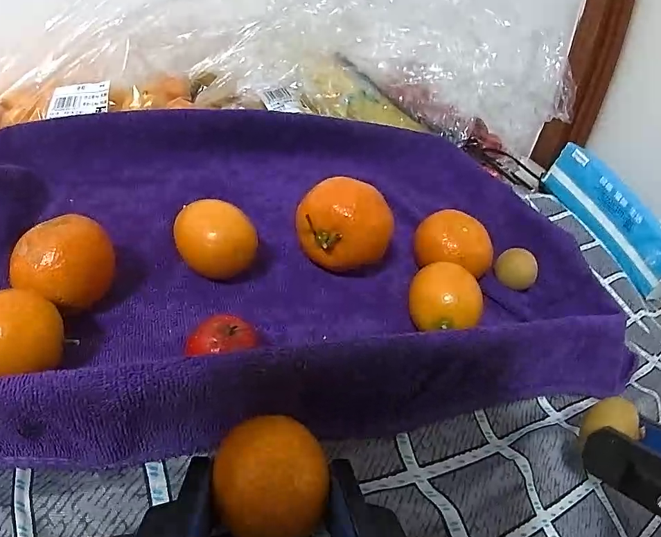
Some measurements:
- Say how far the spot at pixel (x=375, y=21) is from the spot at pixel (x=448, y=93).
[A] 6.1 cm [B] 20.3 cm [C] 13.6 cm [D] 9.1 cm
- [D]
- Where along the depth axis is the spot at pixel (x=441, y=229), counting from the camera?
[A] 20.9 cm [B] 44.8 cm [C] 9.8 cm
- [A]
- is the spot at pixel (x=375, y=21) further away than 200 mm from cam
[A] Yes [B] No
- [A]
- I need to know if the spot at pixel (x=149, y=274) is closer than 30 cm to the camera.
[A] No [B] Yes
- [B]
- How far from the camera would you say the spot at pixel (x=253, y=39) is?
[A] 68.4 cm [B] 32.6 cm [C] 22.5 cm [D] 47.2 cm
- [B]
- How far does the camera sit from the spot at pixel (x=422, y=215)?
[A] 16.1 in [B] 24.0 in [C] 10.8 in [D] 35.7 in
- [C]
